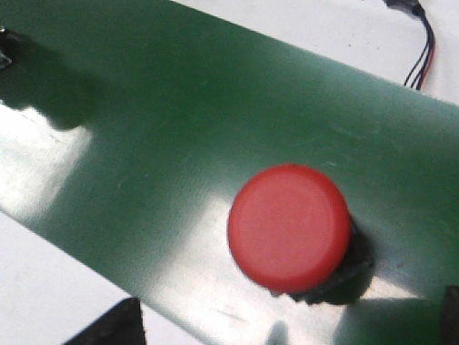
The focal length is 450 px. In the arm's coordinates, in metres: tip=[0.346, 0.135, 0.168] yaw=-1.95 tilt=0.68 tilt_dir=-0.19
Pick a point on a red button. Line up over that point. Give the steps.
Red button: at (289, 223)
Spot straight below the gripper: (328, 334)
Gap right in the image ≈ -0.003 m
Gap up in the image ≈ 0.028 m
Image right, in the arm's axes = (cos(yaw), sin(yaw)) = (cos(-1.95), sin(-1.95)) = (-0.370, -0.929)
Image up, in the arm's axes = (-sin(yaw), cos(yaw)) = (0.929, -0.370)
Move = gap right × image right + gap up × image up = -0.003 × (-0.370, -0.929) + 0.028 × (0.929, -0.370) = (0.027, -0.008) m
Goal = tip + move = (0.346, 0.135) + (0.027, -0.008) = (0.373, 0.127) m
Length of the move = √(0.027² + (-0.008)²) = 0.028 m
Lined up already (within 0.02 m)? 0.028 ≥ 0.02, so no
